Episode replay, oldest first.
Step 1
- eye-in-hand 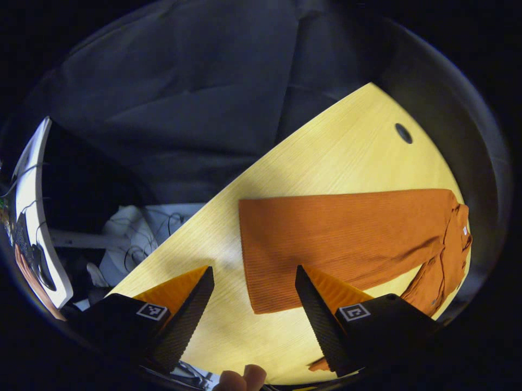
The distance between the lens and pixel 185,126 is 526 millimetres.
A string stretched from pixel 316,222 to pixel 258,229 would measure 65 millimetres.
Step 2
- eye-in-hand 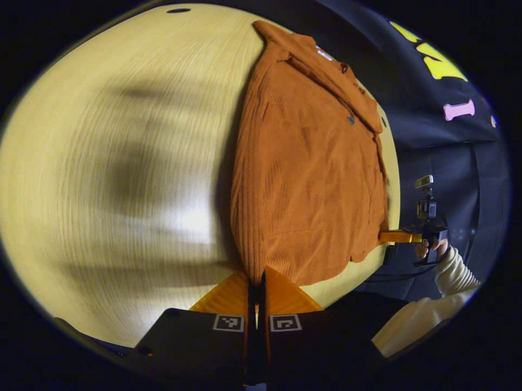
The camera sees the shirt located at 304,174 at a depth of 177 millimetres.
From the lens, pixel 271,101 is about 160 millimetres away.
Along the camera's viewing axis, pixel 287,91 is 178 millimetres out.
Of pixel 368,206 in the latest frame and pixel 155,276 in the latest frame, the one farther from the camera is pixel 368,206 in the latest frame.
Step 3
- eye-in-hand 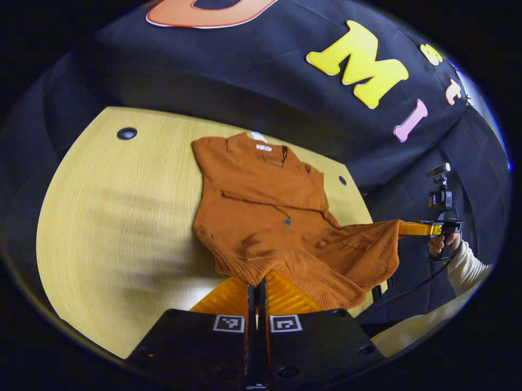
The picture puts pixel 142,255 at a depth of 236 millimetres.
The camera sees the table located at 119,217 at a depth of 247 millimetres.
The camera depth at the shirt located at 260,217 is 380 millimetres.
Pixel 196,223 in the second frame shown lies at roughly 121 millimetres from the camera.
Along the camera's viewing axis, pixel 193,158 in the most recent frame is 397 millimetres out.
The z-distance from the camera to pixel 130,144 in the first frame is 527 millimetres.
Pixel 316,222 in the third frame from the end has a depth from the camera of 182 millimetres.
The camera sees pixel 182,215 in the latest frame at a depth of 317 millimetres.
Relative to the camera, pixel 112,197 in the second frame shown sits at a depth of 86 millimetres.
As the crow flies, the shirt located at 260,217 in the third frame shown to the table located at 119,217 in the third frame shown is 299 millimetres.
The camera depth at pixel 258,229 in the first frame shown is 173 millimetres.
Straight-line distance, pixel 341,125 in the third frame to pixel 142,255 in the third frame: 679 millimetres.
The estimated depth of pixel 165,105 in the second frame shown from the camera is 107 millimetres.
